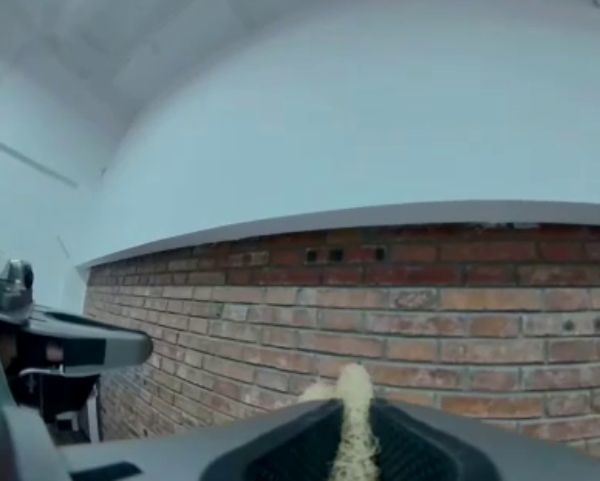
From the camera, how far is point x=285, y=95 (mm)? Roughly is fine.
About 788 millimetres.
Nearer to camera: point x=427, y=135, or point x=238, y=143?
Point x=427, y=135.
camera to point x=494, y=291 distance pls
I need it in mm. Roughly is fine.
About 381 millimetres.
